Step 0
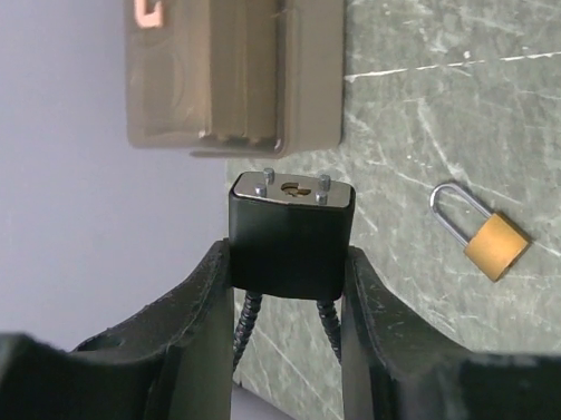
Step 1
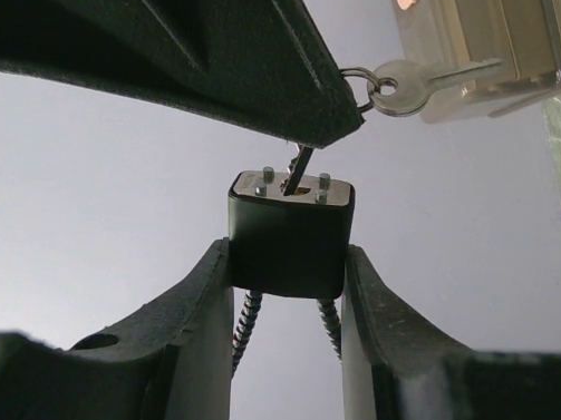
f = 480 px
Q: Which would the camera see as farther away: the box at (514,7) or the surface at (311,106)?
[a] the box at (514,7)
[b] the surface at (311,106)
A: a
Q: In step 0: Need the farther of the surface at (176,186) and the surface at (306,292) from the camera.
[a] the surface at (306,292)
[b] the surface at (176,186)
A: b
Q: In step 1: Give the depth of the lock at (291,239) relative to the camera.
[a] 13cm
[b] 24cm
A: a
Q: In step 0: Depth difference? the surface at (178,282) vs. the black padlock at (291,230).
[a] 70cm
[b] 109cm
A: a
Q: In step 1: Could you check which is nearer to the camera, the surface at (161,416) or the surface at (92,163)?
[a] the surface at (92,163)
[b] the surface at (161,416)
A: b
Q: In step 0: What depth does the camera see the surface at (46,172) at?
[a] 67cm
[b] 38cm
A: a
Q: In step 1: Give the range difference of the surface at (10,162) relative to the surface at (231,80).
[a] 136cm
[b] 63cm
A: b
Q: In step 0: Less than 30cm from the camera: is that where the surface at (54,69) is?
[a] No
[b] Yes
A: a
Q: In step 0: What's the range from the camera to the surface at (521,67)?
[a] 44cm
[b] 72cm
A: a
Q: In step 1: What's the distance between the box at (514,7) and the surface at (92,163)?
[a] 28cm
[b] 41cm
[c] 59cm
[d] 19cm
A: c
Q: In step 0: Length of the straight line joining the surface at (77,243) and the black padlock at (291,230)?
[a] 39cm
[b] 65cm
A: b
